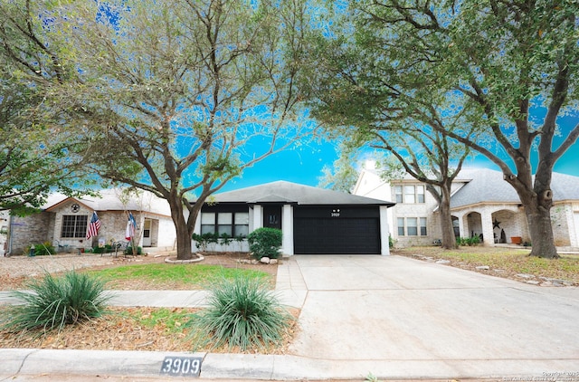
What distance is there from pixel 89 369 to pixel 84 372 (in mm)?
48

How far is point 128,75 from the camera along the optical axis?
28.6ft

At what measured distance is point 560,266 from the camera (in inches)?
361

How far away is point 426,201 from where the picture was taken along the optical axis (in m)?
23.5

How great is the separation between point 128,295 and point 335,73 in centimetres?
937

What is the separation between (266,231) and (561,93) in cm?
1124

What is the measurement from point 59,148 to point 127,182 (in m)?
2.74

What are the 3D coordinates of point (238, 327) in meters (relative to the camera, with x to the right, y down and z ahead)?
(-0.62, 1.65, 3.55)

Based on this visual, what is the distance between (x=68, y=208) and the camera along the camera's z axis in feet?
60.8

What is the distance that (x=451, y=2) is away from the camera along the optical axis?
8.90 m

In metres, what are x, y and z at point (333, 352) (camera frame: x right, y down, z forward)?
(0.51, 1.89, 3.44)

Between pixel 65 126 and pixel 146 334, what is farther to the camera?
pixel 65 126

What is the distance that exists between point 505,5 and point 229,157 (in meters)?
9.66

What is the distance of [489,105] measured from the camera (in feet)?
31.1

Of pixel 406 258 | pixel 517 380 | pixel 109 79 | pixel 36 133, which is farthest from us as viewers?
pixel 406 258

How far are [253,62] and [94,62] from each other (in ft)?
16.3

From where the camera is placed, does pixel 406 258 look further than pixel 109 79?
Yes

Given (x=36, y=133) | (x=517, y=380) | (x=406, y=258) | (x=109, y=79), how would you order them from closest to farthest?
(x=517, y=380)
(x=36, y=133)
(x=109, y=79)
(x=406, y=258)

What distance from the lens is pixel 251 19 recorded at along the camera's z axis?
9.18 metres

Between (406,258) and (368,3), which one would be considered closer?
(368,3)

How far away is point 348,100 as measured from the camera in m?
10.7

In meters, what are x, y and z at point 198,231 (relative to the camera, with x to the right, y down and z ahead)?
(-4.84, 2.14, 15.63)

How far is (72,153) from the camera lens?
9.41m
